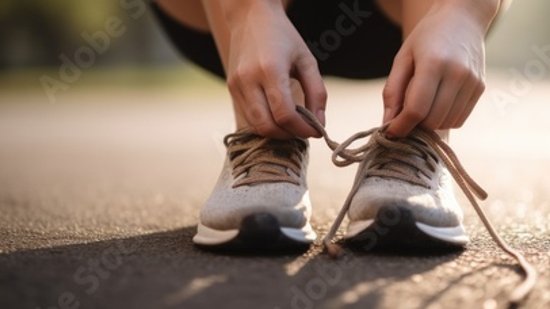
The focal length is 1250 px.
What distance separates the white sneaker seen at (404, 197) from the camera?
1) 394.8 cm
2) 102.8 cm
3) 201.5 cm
2)
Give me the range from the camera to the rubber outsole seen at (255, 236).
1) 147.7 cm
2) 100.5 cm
2)
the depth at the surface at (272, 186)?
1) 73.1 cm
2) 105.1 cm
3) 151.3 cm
2)
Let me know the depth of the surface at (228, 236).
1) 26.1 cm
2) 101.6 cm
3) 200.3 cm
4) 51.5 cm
2)
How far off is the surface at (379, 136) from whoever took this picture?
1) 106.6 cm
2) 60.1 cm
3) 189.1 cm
1)
